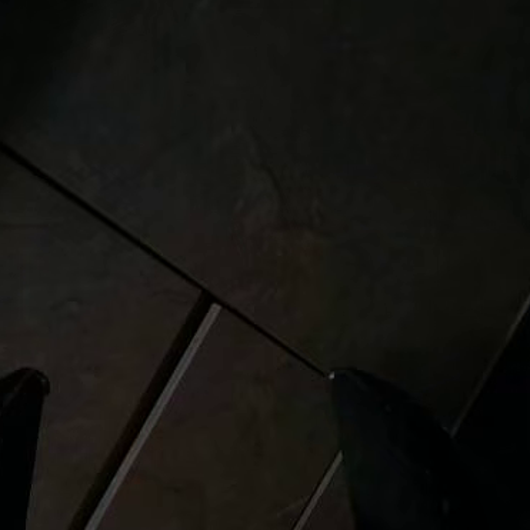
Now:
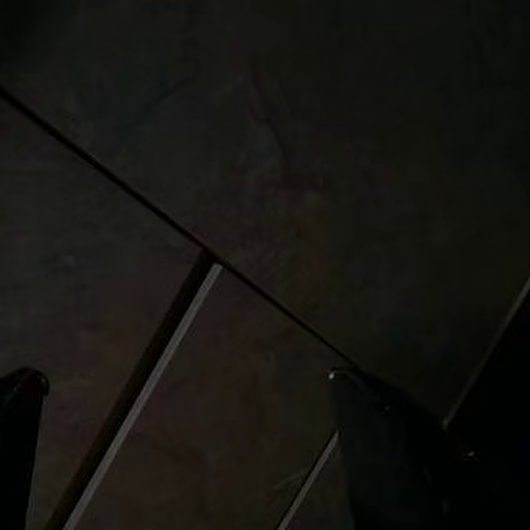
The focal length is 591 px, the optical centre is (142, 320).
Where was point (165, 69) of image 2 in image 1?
[165, 122]
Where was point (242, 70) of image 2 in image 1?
[239, 121]
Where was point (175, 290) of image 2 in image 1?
[175, 331]
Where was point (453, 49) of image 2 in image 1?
[444, 91]
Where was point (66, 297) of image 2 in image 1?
[69, 342]
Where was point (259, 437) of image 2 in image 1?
[258, 469]
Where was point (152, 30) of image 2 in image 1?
[152, 87]
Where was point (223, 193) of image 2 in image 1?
[222, 237]
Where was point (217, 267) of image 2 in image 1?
[216, 307]
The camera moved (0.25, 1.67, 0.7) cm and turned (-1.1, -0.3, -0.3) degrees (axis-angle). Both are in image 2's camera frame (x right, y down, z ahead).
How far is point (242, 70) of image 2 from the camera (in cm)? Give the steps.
Same point in image 1: (239, 121)
Lens distortion: small
With the camera's turn undone = (239, 121) rotated by (1.1, 0.3, 0.3) degrees = (244, 109)
Parallax in y = 109 − 70 = 39 px
Pixels from centre = 109 − 320 = -211 px
Depth = (focal length × move down − pixels from centre × move ahead) ÷ parallax = (591 × 1.67 − (-211) × 0.7) ÷ 39 = (986.97 − (-147.7)) ÷ 39 = 1134.67 ÷ 39 = 29.1 cm
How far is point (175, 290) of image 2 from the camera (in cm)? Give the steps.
Same point in image 1: (175, 331)
Lens distortion: small
With the camera's turn undone = (175, 331) rotated by (1.1, 0.3, 0.3) degrees = (178, 320)
Parallax in y = 320 − 290 = 30 px
Pixels from centre = 320 − 320 = 0 px
Depth = (focal length × move down − pixels from centre × move ahead) ÷ parallax = (591 × 1.67 − 0 × 0.7) ÷ 30 = (986.97 − 0) ÷ 30 = 986.97 ÷ 30 = 32.9 cm
